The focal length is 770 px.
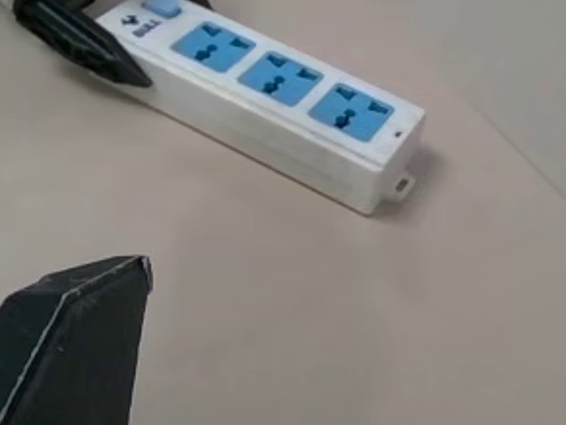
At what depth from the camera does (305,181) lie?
0.388 metres

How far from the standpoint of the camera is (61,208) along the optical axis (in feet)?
1.172

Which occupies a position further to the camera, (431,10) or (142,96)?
(431,10)

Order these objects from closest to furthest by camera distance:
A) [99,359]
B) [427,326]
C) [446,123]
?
[99,359], [427,326], [446,123]

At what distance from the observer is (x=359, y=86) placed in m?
0.380

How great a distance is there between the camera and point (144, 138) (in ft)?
1.299

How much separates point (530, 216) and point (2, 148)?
0.886ft

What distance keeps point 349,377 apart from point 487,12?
1.045 ft

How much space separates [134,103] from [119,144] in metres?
0.032

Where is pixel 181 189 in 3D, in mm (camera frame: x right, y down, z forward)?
(-49, -11, 376)

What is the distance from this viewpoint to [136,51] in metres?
0.380

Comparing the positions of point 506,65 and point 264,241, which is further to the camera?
point 506,65

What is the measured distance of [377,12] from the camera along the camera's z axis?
0.507 metres

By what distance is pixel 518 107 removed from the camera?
1.506 feet

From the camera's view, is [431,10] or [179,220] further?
[431,10]

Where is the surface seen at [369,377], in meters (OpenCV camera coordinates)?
(0.036, 0.068, 0.319)

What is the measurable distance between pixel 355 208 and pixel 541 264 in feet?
0.320

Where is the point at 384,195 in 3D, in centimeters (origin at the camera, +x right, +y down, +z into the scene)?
(5.2, -0.9, 38.6)

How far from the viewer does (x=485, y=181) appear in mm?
413

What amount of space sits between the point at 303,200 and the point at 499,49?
203 millimetres

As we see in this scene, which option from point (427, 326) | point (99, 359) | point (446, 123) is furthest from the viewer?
point (446, 123)

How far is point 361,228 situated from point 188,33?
0.433 feet

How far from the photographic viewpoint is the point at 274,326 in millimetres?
329
